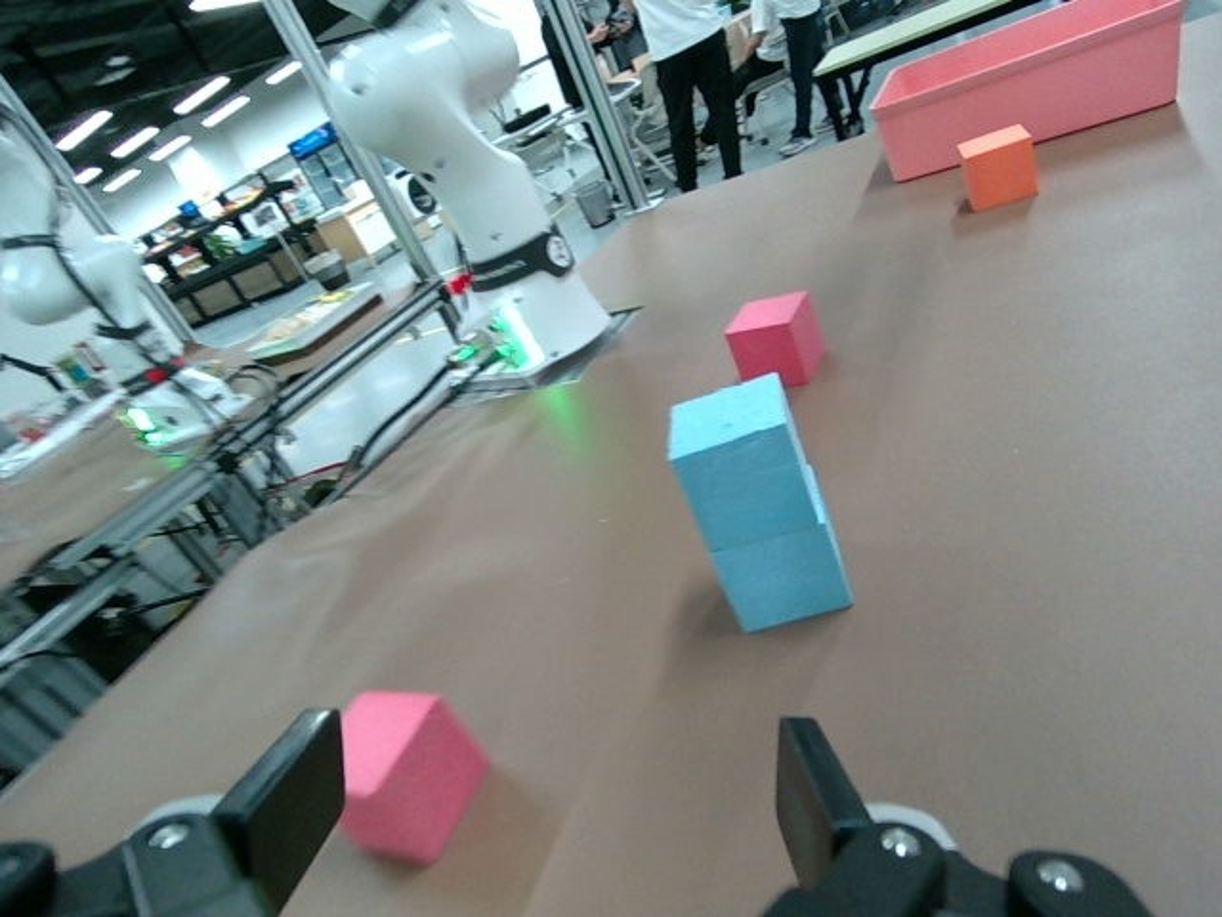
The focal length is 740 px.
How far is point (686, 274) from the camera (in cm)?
102.5
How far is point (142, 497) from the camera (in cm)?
118.0
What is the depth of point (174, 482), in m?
1.213
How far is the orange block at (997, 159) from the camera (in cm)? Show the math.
Physical span ≈ 7.2 cm
Endpoints: (990, 134), (1009, 200)
Span in pixels = sqrt((1009 - 990)^2 + (200 - 134)^2) = 69 px
Distance = focal length * physical span / span in pixels = 740 * 7.2 / 69 = 77.2 cm
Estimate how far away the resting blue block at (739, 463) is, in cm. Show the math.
Physical span ≈ 8.0 cm
Endpoints: (715, 392), (764, 536)
Span in pixels = sqrt((764 - 715)^2 + (536 - 392)^2) = 152 px
Distance = focal length * physical span / span in pixels = 740 * 8.0 / 152 = 38.9 cm
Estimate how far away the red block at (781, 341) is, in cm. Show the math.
Physical span ≈ 8.2 cm
Endpoints: (731, 352), (821, 334)
Span in pixels = sqrt((821 - 731)^2 + (352 - 334)^2) = 92 px
Distance = focal length * physical span / span in pixels = 740 * 8.2 / 92 = 66.0 cm
